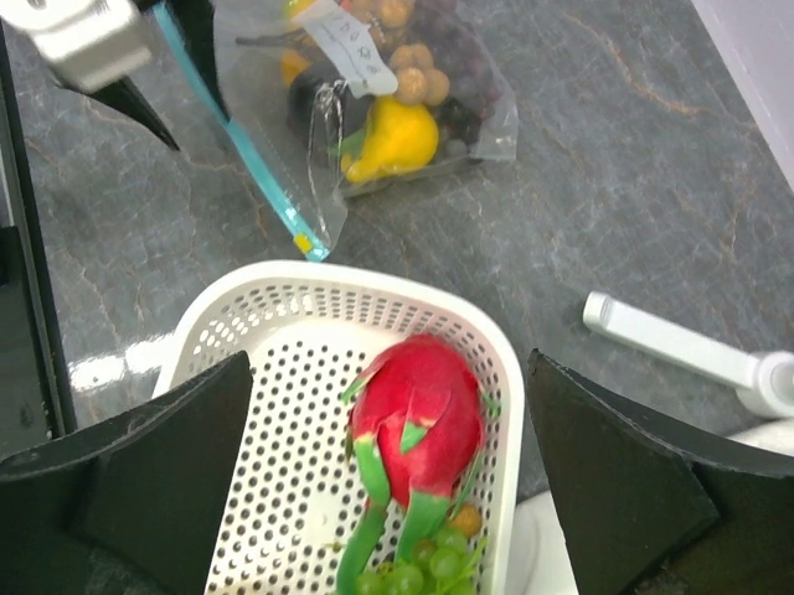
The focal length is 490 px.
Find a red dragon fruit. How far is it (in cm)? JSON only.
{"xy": [417, 424], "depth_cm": 30.2}
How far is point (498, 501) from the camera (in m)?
0.32
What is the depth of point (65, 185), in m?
0.42
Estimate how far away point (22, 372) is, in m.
0.39
